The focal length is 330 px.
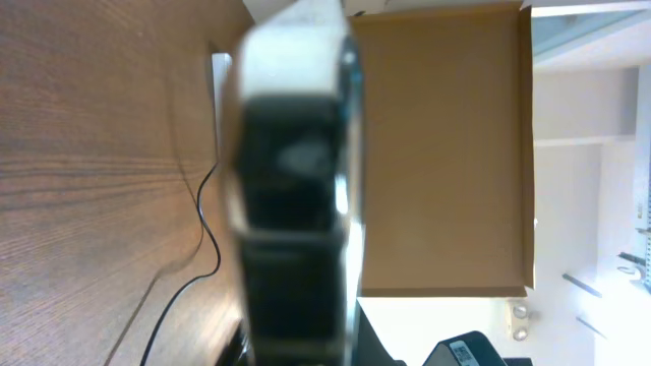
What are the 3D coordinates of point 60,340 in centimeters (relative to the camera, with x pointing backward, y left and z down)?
(-23.6, 19.2, 11.3)

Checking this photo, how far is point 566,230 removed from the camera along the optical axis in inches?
94.89

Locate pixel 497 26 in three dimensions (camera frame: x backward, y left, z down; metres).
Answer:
(-0.949, -0.499, -0.456)

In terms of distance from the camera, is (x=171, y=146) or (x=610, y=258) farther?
(x=610, y=258)

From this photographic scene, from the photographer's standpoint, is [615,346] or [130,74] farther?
[615,346]

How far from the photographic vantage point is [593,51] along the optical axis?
5.111ft

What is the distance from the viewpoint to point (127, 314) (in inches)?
12.25

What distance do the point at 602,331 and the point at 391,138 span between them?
2.723m

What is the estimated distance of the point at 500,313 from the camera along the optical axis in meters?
2.543

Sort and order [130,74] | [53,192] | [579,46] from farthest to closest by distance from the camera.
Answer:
[579,46] → [130,74] → [53,192]

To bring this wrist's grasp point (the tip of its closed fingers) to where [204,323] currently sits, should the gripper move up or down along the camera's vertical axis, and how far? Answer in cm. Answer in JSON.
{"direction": "down", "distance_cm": 17.1}

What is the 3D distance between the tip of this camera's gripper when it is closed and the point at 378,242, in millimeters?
972

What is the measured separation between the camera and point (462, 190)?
100.0cm

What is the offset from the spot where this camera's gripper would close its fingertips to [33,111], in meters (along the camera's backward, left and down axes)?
(-0.128, 0.199, -0.083)

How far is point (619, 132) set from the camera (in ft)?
6.803

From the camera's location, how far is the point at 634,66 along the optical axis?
1970 millimetres

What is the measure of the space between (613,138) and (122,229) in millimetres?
2729

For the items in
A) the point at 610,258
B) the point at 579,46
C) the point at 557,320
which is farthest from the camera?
the point at 557,320

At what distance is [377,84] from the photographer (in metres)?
0.987

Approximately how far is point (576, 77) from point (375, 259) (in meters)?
1.940

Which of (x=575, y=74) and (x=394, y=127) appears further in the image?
(x=575, y=74)

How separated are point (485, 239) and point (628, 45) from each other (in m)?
1.308

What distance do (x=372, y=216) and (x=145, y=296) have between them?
2.513 ft

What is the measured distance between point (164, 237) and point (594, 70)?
2.538 m

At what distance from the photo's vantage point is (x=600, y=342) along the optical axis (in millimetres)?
2482

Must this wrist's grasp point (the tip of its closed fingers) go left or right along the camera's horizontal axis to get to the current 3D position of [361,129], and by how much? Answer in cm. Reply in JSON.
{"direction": "right", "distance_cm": 10.9}

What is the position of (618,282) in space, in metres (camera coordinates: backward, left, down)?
(-2.346, -2.105, 0.705)
